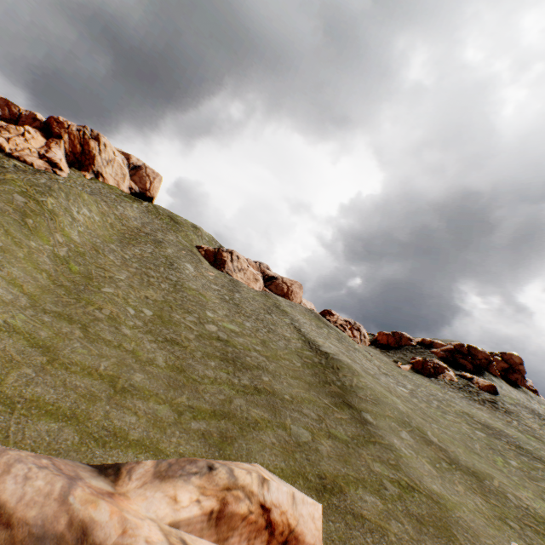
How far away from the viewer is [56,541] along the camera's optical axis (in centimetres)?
418

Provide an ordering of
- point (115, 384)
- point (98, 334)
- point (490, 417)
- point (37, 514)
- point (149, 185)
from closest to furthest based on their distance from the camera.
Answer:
point (37, 514) < point (115, 384) < point (98, 334) < point (490, 417) < point (149, 185)

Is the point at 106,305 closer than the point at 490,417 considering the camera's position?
Yes

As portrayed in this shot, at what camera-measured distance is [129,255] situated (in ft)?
105

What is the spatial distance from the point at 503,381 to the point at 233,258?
5627 cm

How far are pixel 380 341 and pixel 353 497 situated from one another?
57382mm

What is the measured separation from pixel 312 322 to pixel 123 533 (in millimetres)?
40847

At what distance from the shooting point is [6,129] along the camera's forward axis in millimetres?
48969

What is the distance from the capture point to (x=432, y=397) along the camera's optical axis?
1373 inches

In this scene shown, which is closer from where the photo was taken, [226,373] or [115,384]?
[115,384]

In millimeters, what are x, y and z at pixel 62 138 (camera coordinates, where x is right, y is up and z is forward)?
(-43041, 27501, 55875)

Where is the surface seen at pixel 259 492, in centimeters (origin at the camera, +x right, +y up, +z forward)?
(-36, -601, 744)

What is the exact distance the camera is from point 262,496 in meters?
7.46

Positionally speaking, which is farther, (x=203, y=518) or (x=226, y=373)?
(x=226, y=373)

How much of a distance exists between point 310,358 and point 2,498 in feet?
80.5

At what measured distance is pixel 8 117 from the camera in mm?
55469

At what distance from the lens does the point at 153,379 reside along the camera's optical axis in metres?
14.5

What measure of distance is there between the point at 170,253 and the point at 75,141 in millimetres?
39013

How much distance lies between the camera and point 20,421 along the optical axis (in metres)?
8.66

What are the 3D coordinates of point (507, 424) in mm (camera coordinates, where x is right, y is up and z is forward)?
(28892, -18652, 33438)

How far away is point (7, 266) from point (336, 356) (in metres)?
27.0

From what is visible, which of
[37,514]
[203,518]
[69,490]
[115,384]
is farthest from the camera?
[115,384]

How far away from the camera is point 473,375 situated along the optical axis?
45.6m
